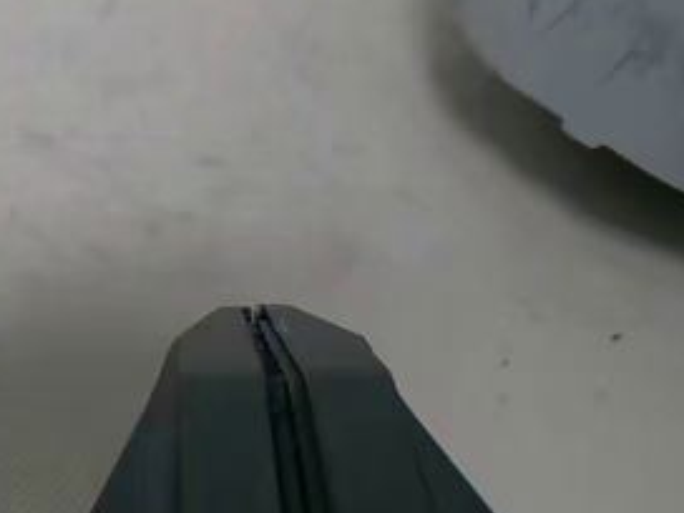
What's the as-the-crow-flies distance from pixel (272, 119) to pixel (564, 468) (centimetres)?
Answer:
6.7 centimetres
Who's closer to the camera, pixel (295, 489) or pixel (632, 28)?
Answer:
pixel (295, 489)
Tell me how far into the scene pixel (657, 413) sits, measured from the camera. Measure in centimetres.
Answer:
12.9 centimetres
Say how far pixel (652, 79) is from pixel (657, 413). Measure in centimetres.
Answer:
4.2 centimetres
